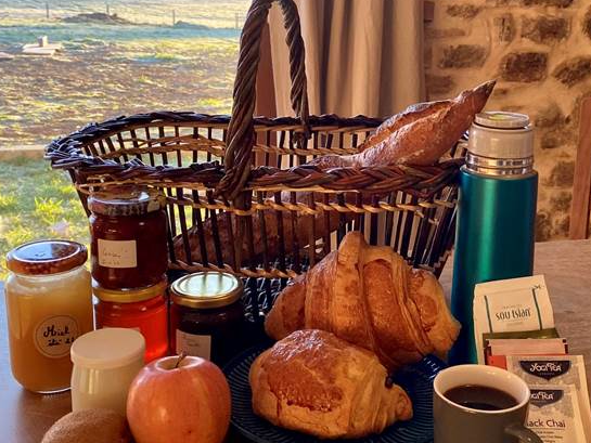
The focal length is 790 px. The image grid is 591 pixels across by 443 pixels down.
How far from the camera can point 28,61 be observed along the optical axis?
2777mm

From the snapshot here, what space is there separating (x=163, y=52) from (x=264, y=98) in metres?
0.61

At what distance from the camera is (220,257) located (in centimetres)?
103

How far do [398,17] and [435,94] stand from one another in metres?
0.33

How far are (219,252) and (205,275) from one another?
66 millimetres

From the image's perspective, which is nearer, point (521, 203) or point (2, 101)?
point (521, 203)

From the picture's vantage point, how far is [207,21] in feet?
9.31

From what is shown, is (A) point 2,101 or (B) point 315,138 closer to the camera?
(B) point 315,138

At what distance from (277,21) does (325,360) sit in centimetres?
161

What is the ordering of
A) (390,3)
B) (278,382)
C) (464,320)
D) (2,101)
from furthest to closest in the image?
(2,101) > (390,3) > (464,320) > (278,382)

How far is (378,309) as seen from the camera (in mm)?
859

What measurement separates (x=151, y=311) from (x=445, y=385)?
353 mm

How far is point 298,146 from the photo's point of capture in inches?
55.3

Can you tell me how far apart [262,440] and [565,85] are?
220cm

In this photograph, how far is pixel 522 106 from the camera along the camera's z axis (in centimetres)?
264

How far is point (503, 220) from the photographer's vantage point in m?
0.91

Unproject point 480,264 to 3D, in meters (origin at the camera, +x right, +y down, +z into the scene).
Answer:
(0.22, 0.05, 0.93)

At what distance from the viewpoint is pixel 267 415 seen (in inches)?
31.3

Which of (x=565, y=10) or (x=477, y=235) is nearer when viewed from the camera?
(x=477, y=235)

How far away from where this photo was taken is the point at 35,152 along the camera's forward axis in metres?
2.84

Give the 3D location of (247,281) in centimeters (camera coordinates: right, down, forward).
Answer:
(-7, 9, 115)

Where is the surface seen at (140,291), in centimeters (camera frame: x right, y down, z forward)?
(-18, 8, 90)

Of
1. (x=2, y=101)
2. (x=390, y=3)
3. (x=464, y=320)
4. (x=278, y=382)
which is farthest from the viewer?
(x=2, y=101)
